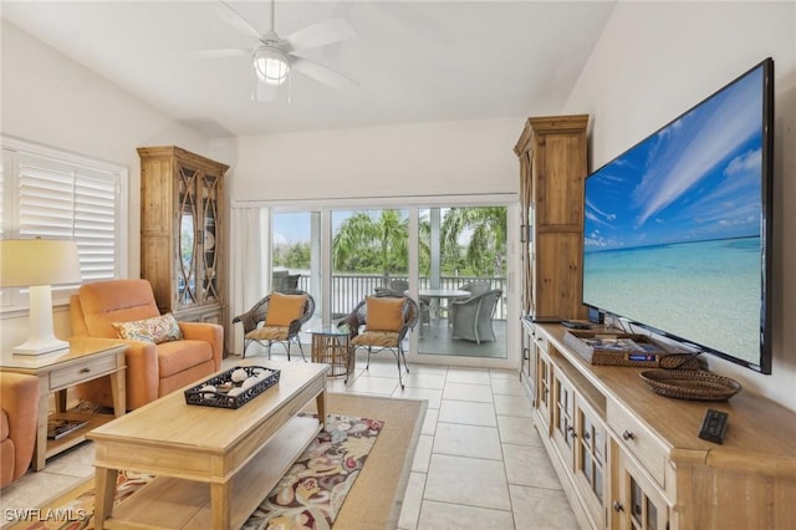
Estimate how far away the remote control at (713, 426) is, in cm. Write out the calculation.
Edge pixels: (719, 410), (709, 442)
True size parallel to the image plane ≈ 8.6 cm
Size in pixels = √((719 − 709)² + (442 − 410)²) = 34 px
Focal length ≈ 370 px
Distance = focal length × true size ÷ size in pixels = 370 × 8.6 ÷ 34 = 93.6 cm
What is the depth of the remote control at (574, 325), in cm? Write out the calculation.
Edge pixels: (561, 323), (591, 326)
True size parallel to the image plane ≈ 20.4 cm
Size in pixels = √((591 − 561)² + (326 − 323)²) = 30 px
Distance = focal length × true size ÷ size in pixels = 370 × 20.4 ÷ 30 = 251.6 cm
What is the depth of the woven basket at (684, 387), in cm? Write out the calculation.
Edge pixels: (644, 383), (742, 387)
True size parallel to the image plane ≈ 33.4 cm
Size in pixels = √((742 − 644)² + (387 − 383)²) = 98 px
Distance = focal length × true size ÷ size in pixels = 370 × 33.4 ÷ 98 = 126.1 cm
